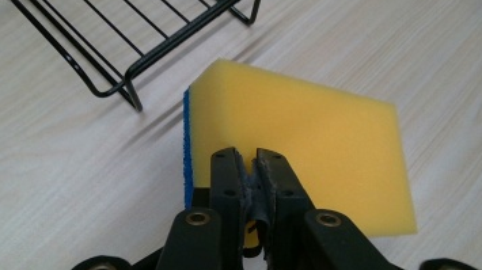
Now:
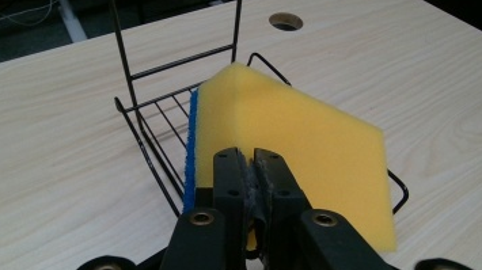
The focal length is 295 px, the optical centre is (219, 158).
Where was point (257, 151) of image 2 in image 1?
moved
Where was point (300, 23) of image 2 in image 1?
out of view
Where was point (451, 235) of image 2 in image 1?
[343, 8]
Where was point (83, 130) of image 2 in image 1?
out of view
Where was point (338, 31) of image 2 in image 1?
out of view
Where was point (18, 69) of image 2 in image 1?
out of view
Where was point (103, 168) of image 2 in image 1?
out of view
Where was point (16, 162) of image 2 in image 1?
out of view
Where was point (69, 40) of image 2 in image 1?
out of view
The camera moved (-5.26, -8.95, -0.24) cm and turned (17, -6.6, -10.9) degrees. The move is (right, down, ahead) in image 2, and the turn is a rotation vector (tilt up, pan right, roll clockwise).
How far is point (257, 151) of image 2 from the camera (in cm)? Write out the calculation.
Same point in image 1: it moved, so can't triangulate
Estimated depth ~ 12.0 cm
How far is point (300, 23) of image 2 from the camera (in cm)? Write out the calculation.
Same point in image 1: out of view, so can't triangulate
Estimated depth ~ 42.5 cm
